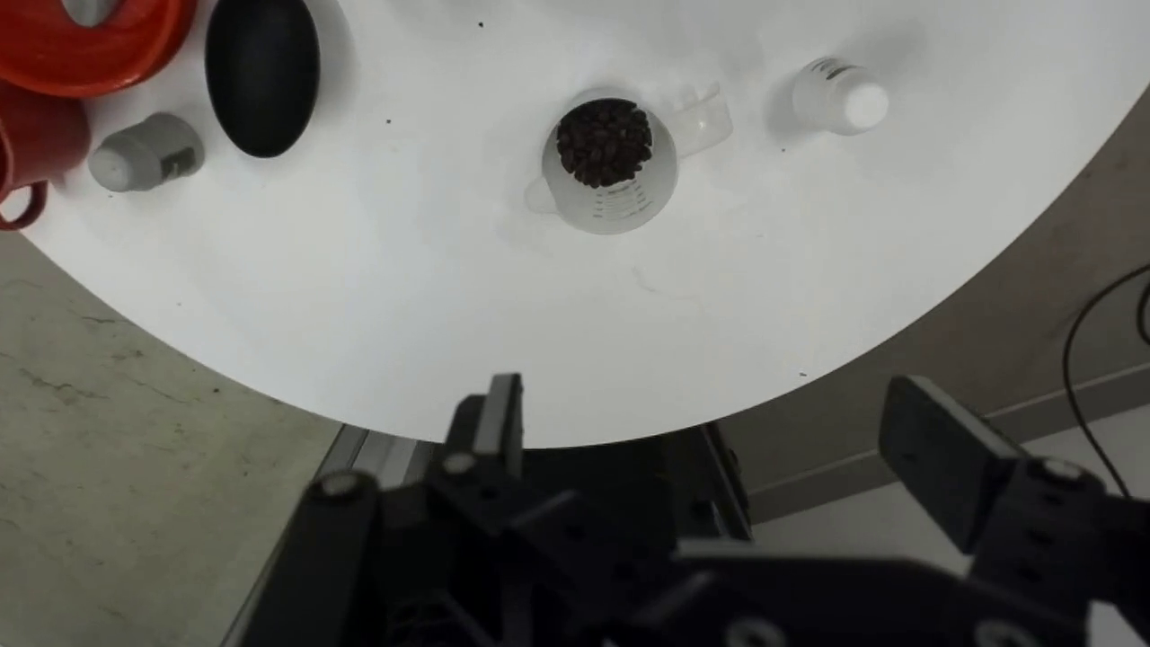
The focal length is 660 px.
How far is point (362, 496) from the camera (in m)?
0.106
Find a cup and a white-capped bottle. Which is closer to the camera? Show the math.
Cup: pixel (46, 137), depth ≈ 43.4 cm
White-capped bottle: pixel (840, 97), depth ≈ 38.8 cm
Comparison: 38.8 < 43.4
Closer: white-capped bottle
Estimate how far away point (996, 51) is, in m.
0.426
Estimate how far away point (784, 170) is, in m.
0.464
